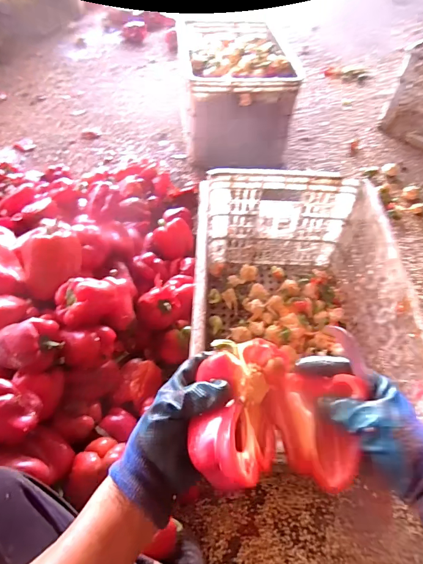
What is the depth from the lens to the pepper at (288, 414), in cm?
35.4
